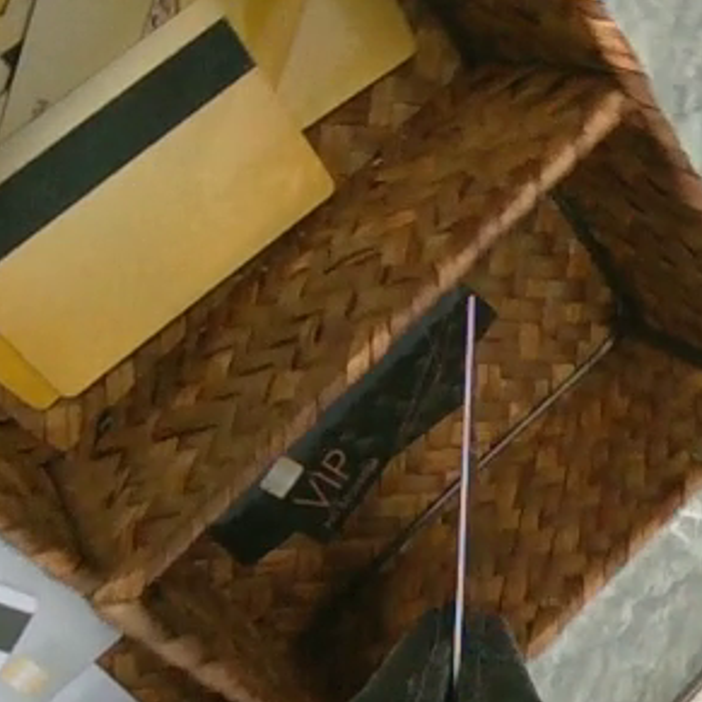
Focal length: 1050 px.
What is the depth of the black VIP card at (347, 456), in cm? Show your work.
Real size ≈ 10.2 cm
Opposite edges: (244, 560), (493, 311)
Apparent size = √((493 - 244)² + (560 - 311)²) = 352 px
Depth = focal length × real size / apparent size = 1050 × 10.2 / 352 = 30.4 cm
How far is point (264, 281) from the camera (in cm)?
26.2
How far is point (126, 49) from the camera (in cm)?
23.1
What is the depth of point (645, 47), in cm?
30.0
